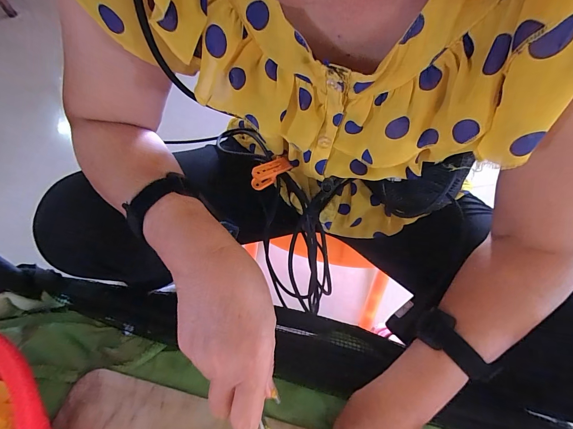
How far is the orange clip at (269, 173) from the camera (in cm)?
37.7
